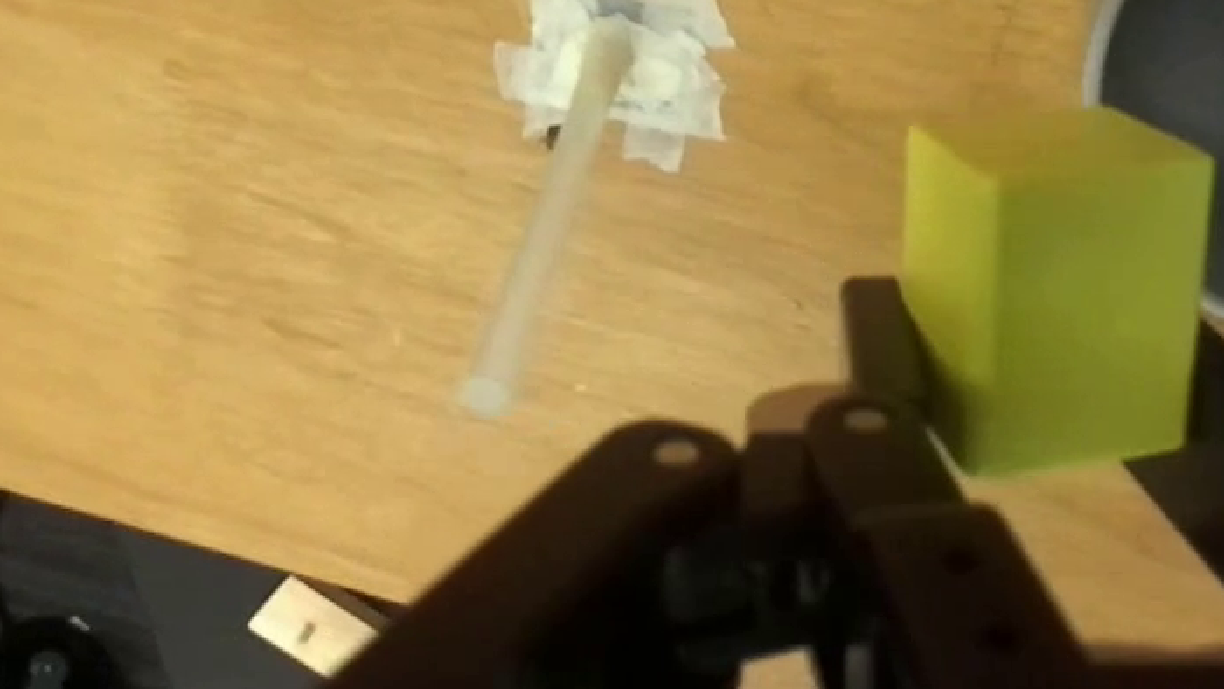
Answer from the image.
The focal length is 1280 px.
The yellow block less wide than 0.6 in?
No
